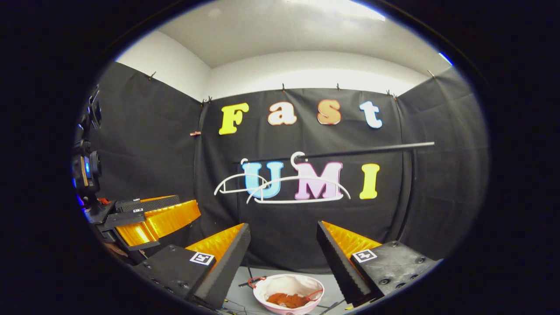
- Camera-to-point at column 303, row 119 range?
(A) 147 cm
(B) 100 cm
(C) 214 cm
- (B)
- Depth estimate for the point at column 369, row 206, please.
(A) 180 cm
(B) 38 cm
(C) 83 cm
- (C)
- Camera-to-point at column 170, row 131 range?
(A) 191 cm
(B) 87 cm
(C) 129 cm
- (B)
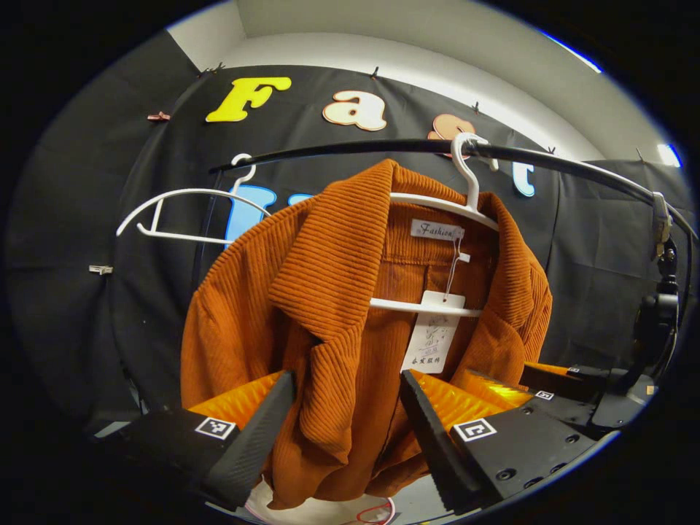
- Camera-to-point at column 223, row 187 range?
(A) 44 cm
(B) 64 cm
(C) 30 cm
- (B)
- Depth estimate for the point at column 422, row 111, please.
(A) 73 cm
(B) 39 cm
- (A)
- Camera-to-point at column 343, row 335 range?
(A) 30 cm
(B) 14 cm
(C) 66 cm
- (B)
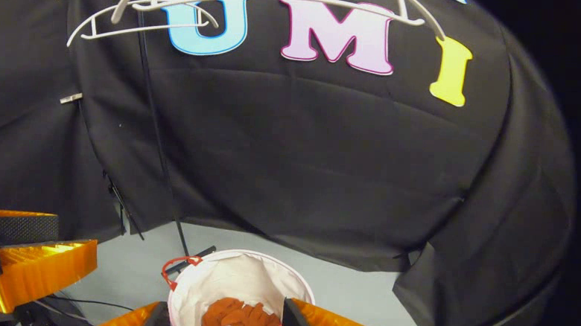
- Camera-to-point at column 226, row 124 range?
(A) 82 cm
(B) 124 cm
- (A)
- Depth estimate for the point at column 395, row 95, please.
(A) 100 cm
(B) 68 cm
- (B)
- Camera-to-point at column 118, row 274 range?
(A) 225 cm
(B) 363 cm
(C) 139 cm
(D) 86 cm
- (D)
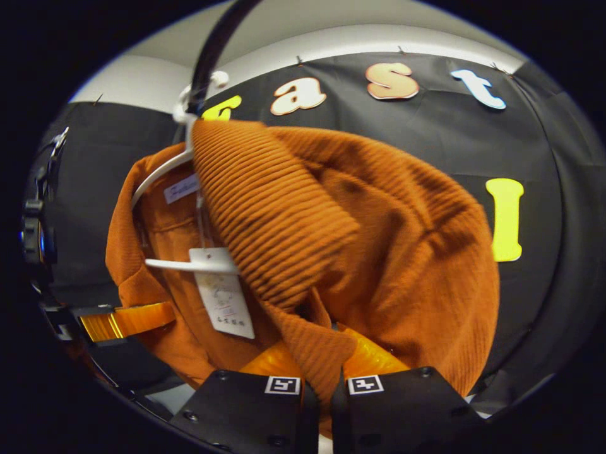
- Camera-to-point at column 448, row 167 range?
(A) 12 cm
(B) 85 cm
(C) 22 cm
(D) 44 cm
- (D)
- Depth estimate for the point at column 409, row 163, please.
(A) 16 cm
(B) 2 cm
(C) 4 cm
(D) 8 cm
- (D)
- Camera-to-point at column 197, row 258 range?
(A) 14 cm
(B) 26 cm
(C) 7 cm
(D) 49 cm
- (A)
